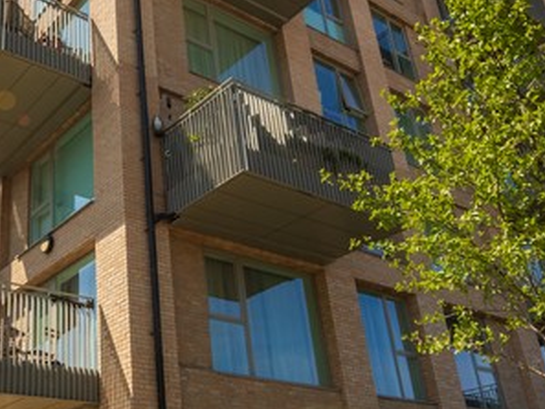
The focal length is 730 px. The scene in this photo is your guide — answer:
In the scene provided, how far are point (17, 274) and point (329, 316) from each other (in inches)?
243

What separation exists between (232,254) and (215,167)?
2203 millimetres

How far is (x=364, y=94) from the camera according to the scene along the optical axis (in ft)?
59.6

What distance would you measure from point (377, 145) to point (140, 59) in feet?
15.5

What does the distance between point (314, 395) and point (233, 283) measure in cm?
235

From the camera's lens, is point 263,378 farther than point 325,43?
No

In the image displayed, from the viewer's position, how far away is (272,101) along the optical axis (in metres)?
12.2

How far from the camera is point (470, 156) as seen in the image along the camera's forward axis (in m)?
10.5

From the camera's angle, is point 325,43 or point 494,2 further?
point 325,43

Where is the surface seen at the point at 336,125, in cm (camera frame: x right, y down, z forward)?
(106, -139, 1333)

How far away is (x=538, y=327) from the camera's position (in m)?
11.5

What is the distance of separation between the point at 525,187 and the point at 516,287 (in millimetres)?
1370

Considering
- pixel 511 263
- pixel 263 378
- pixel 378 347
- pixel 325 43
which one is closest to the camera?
pixel 511 263

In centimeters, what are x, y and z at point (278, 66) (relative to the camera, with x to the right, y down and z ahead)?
(5, -297, 1611)

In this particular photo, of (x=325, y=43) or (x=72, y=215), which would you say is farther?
(x=325, y=43)

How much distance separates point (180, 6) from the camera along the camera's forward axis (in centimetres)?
1454

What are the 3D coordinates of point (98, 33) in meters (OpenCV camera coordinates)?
(-3.30, -3.24, 13.48)

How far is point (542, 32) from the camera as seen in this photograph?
1227 cm

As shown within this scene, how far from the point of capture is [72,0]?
14.9 meters

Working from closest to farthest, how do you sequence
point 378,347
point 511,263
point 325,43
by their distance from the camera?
point 511,263 → point 378,347 → point 325,43

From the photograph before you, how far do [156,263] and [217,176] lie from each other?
5.51 feet

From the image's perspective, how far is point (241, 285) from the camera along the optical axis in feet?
42.4

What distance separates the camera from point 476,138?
1074 centimetres
